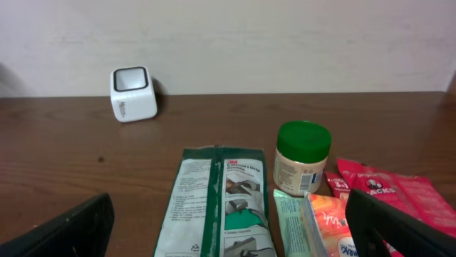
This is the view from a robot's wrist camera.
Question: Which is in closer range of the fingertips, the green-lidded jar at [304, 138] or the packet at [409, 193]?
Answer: the green-lidded jar

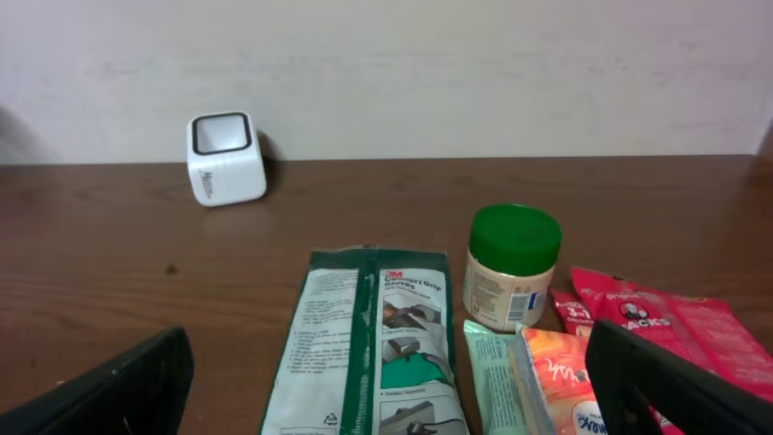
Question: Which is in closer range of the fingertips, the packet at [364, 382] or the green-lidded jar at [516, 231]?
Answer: the packet

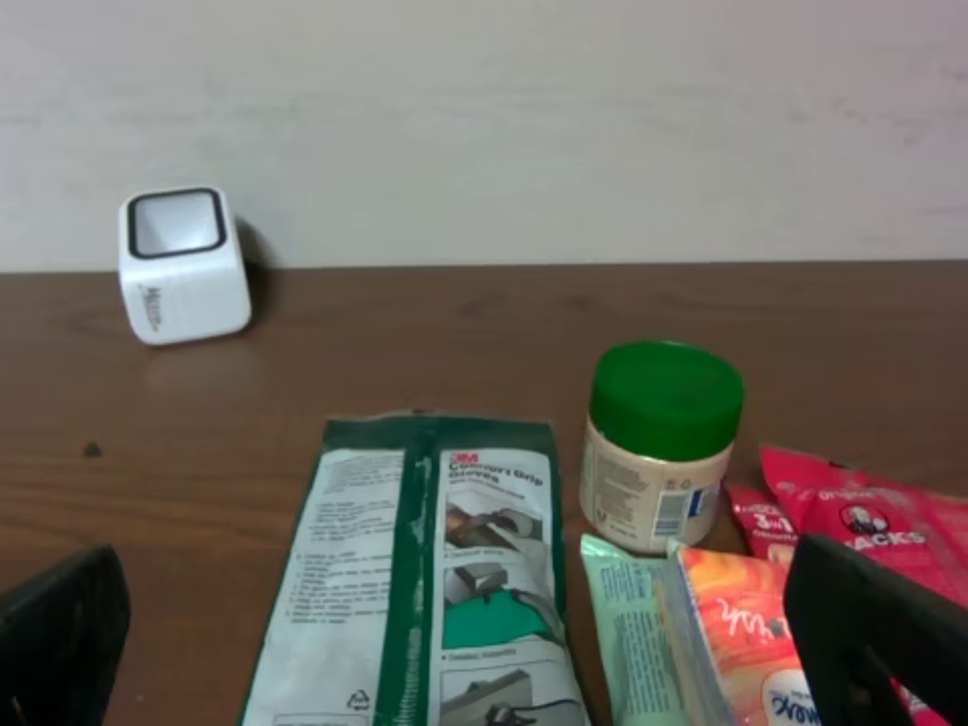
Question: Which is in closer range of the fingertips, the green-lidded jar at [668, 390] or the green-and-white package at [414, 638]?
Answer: the green-and-white package

